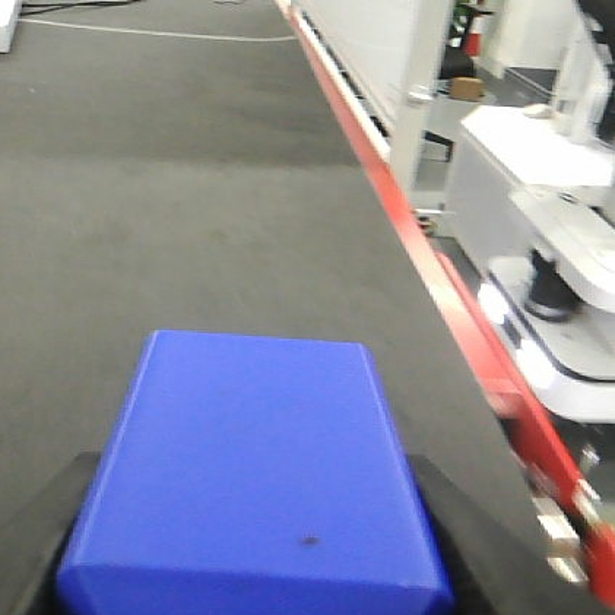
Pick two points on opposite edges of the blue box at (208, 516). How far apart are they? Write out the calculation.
Actual size ≈ 4.5 cm
Edges: (79, 516), (425, 516)
Size in pixels = 425 − 79 = 346 px
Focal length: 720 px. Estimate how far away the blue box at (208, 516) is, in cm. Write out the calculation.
Distance from the camera = focal length × actual size / size in pixels = 720 × 4.5 / 346 = 9.4 cm
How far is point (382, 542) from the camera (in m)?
0.091
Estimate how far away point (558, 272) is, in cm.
141.5
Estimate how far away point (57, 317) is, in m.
0.567
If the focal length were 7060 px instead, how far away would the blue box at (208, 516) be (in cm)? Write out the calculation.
Distance from the camera = focal length × actual size / size in pixels = 7060 × 4.5 / 346 = 91.8 cm
